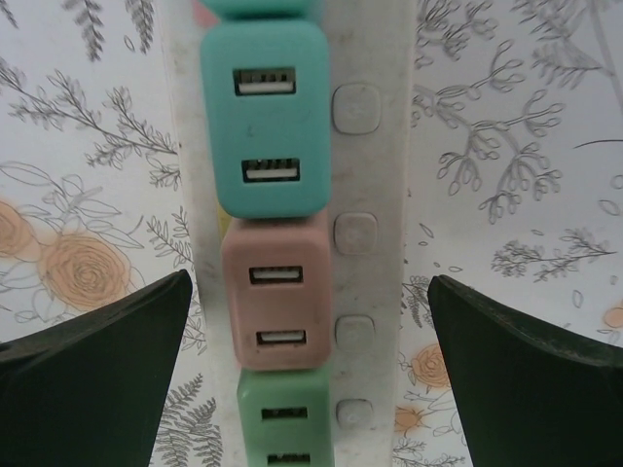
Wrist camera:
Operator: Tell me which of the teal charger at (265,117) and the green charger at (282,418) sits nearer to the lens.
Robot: the teal charger
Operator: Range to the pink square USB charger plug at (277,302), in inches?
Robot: The camera is 4 in from the pink square USB charger plug at (277,302).
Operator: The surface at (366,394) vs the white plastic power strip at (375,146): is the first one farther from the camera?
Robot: Yep.
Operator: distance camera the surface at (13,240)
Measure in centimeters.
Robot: About 17 cm from the camera.
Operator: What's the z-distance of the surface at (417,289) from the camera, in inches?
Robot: Close to 7 in.
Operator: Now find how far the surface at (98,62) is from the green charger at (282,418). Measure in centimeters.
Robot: Somewhere around 14 cm.
